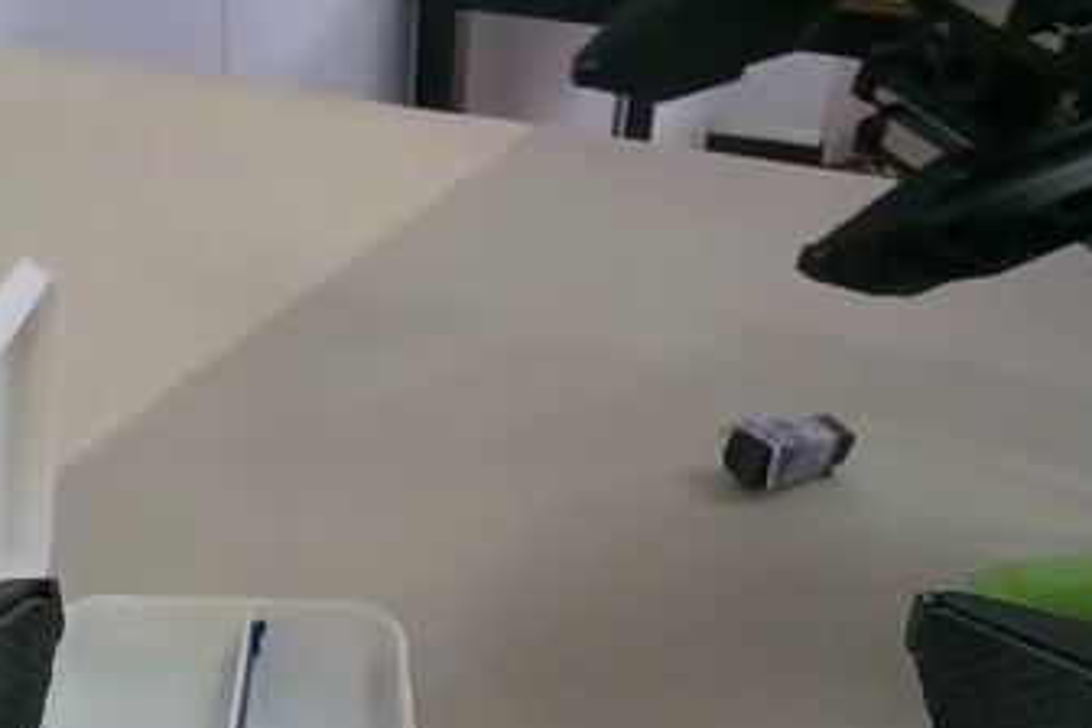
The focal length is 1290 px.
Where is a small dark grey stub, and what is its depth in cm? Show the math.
Location: (784, 453)
Endpoints: (722, 456), (849, 451)
Span in pixels = sqrt((849 - 722)**2 + (456 - 451)**2) = 127 px
True span ~ 3.9 cm
Depth = focal length * true span / span in pixels = 1290 * 3.9 / 127 = 39.6 cm
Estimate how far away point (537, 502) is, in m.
0.362
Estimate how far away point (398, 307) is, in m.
0.496
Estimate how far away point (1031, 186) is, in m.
0.260
